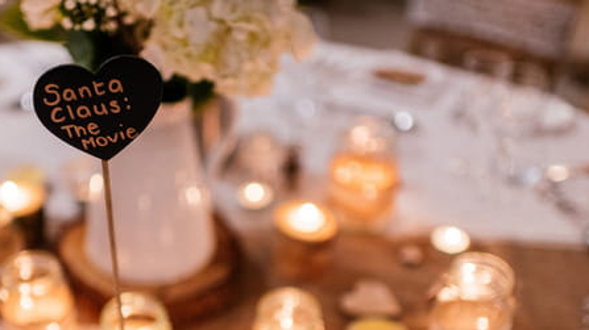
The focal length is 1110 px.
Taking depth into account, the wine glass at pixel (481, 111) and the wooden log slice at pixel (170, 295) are 0.5 m apart.
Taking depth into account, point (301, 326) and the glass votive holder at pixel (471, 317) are 0.2 m apart.
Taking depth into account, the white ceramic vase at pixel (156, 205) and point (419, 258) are 0.4 m apart.
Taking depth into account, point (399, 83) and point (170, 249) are 0.6 m apart.
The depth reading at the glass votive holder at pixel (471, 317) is 1.2 m.
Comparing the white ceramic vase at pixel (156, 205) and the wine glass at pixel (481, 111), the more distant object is the wine glass.
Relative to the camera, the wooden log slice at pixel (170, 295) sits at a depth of 1.2 m.
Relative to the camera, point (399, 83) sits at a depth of 1.7 m.
